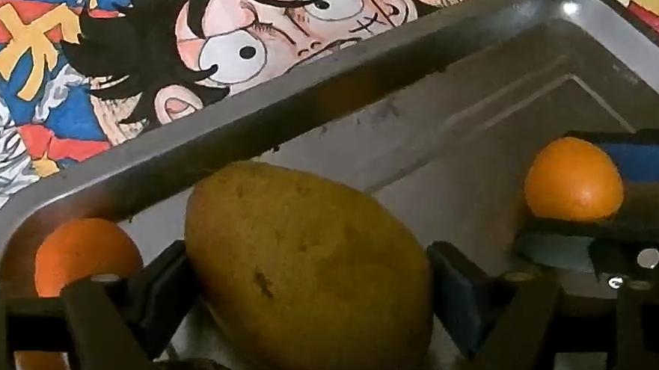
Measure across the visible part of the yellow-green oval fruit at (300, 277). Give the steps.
Physical span ≈ 6.2 cm
Opposite edges: (187, 252), (431, 307)
Span in pixels = √((431 − 187)² + (307 − 252)²) = 250 px
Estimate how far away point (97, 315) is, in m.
0.09
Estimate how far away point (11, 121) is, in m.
0.20
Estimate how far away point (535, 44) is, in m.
0.24
